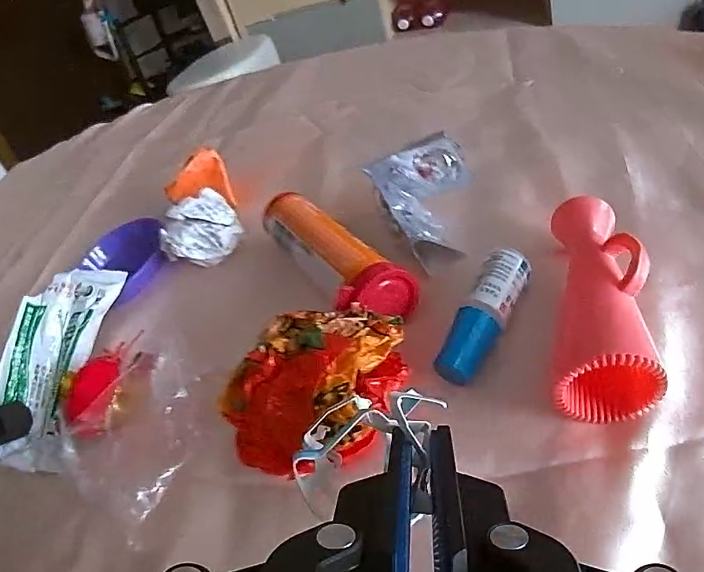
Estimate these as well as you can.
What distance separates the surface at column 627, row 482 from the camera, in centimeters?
12.3 cm
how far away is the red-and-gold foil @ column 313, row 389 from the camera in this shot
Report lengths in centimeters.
14.7 cm
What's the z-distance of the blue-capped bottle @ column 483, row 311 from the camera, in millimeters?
171 mm
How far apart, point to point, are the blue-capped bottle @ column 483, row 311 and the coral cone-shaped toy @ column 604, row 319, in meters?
0.047 m
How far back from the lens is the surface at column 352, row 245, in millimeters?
198 mm
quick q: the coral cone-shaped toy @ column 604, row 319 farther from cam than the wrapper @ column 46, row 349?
no
